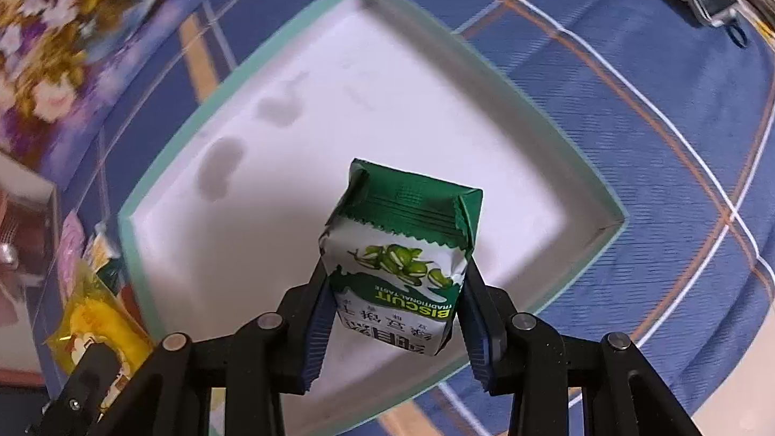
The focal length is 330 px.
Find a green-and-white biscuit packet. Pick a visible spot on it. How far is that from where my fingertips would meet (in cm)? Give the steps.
Where the fingertips would meet: at (394, 261), depth: about 12.9 cm
Green-and-white biscuit packet: at (397, 243), depth: about 7.9 cm
Forward = object depth - fingertip depth = 7.9 - 12.9 = -5.0 cm
Right of the fingertips: about 0.0 cm
Down from the fingertips: about -1.9 cm
Total distance = sqrt(forward^2 + right^2 + down^2) = sqrt((-5.0)^2 + 0.0^2 + (-1.9)^2) = 5.3 cm
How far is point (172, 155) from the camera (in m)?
0.221
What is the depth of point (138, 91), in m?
0.312
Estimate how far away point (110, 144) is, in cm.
30.5
